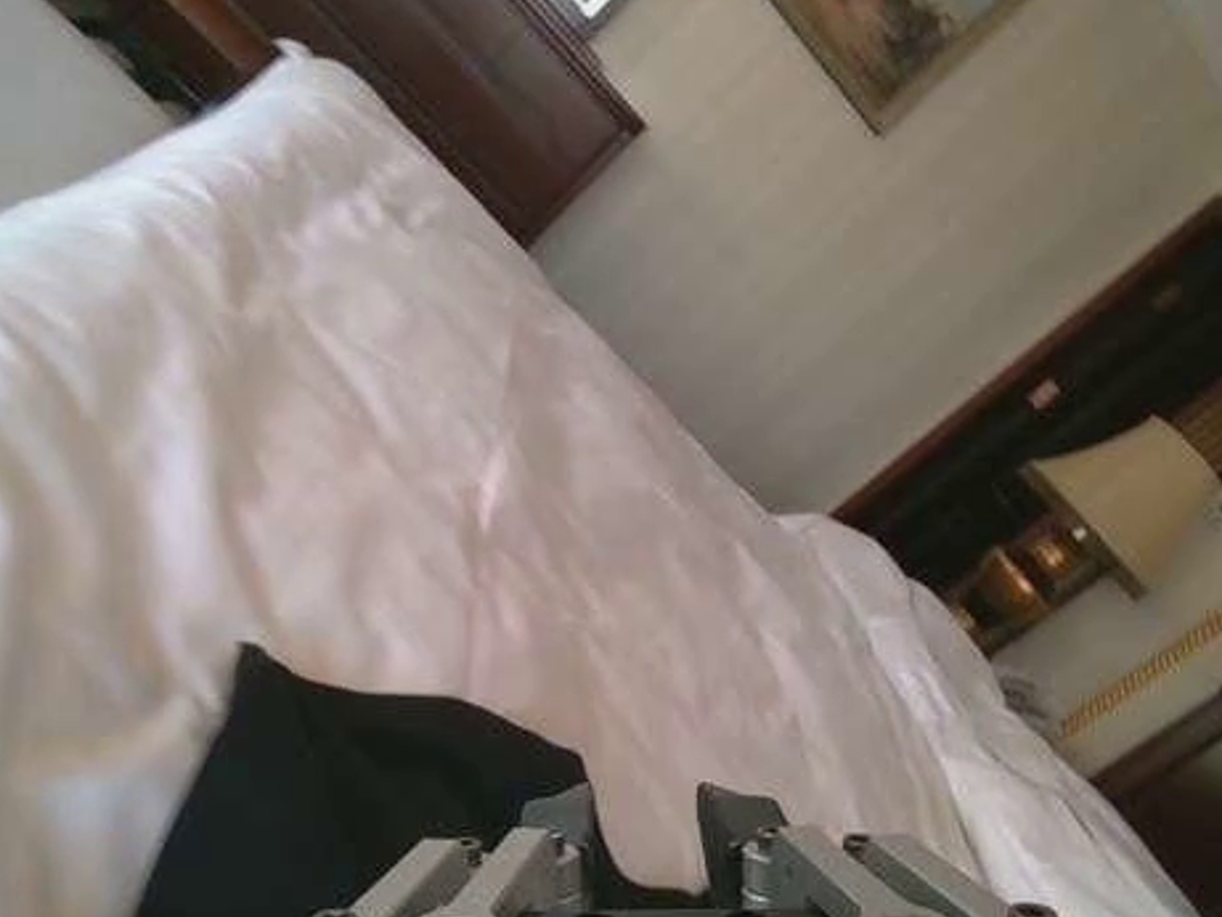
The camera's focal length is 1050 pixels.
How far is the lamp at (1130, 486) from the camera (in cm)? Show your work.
Physical size ~ 31.8 cm
Opposite edges: (1085, 529), (1183, 439)
Apparent size = sqrt((1183 - 1085)**2 + (529 - 439)**2) = 133 px
Distance = focal length * physical size / apparent size = 1050 * 31.8 / 133 = 251.1 cm
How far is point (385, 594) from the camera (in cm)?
52.2
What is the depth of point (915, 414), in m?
3.76
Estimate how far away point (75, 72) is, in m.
1.17
